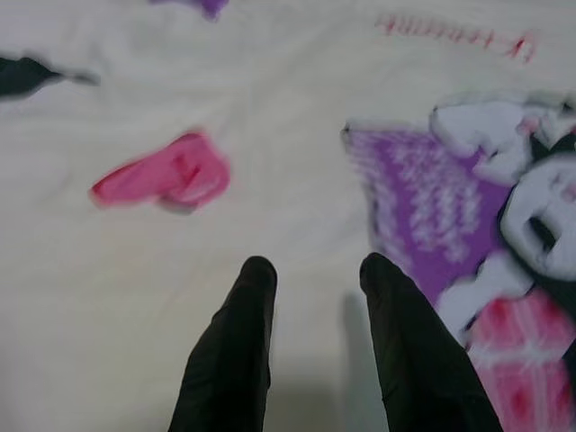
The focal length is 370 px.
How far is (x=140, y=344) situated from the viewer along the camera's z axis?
0.13m

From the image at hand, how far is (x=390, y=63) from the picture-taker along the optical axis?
10.88 inches

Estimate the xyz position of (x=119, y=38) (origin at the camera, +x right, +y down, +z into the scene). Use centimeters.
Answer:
(-14.0, -14.4, 29.7)

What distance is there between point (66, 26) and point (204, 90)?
0.15 meters

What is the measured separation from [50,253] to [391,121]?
0.19 meters

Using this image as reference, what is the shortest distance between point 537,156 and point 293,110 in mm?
145

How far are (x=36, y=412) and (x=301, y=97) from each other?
21.1cm

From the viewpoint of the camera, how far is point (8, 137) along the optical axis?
8.24 inches

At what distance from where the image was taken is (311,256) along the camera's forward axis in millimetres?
158

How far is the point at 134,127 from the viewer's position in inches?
8.63

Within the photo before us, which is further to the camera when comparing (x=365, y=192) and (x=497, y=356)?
(x=365, y=192)

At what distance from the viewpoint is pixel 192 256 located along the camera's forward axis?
6.18 inches

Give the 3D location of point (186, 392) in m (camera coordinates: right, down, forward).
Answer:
(-0.018, 0.031, 0.062)

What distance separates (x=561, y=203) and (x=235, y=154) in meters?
0.17

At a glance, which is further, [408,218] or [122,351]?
[408,218]

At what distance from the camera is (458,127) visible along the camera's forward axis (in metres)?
0.22

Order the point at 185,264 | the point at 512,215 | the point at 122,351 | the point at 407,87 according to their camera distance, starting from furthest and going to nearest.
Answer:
the point at 407,87 > the point at 512,215 > the point at 185,264 > the point at 122,351

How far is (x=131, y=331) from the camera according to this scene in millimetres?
135

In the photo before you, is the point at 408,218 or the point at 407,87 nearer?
the point at 408,218

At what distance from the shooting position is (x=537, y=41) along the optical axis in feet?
1.02

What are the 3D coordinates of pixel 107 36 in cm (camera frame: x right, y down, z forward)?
(-14.9, -14.5, 29.6)

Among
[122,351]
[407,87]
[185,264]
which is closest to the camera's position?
[122,351]

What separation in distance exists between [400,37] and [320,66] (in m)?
0.09
